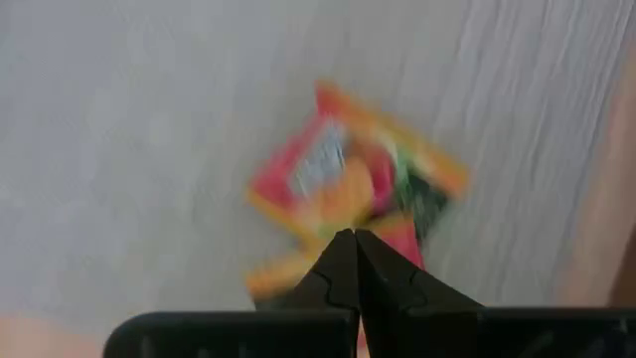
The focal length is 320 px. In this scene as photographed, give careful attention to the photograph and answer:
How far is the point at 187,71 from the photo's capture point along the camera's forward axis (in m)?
0.15

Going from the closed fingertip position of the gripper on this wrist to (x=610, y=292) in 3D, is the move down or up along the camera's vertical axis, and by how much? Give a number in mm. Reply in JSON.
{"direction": "down", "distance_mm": 31}

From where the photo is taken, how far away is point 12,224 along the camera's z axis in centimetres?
14.1

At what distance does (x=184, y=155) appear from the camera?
5.72 inches

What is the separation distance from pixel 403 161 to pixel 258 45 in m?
0.09

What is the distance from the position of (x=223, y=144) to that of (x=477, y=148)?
117 millimetres

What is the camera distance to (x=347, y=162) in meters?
0.14

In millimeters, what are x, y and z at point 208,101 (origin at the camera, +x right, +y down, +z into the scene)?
(-52, -37, 147)

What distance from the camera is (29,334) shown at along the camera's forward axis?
138 millimetres

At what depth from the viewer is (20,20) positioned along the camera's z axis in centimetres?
14.9

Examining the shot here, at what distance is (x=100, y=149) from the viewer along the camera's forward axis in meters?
0.14

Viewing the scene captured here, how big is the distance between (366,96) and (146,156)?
0.340ft

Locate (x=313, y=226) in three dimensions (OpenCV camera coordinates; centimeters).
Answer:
(-0.3, 1.9, 13.7)

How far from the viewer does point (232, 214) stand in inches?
5.65

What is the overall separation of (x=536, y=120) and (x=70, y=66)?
0.717 feet

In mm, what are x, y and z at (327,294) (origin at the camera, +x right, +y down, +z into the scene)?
(1, 22, 63)

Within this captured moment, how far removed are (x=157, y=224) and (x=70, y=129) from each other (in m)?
0.06

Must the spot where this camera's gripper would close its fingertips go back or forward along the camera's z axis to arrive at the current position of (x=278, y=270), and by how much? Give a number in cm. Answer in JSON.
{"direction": "forward", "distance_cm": 3.1}

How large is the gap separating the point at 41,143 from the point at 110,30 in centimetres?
6.1

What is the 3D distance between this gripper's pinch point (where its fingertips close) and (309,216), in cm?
3.2

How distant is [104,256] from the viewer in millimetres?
141

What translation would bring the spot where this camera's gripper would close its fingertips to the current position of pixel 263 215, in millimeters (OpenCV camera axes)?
(-35, -5, 34)
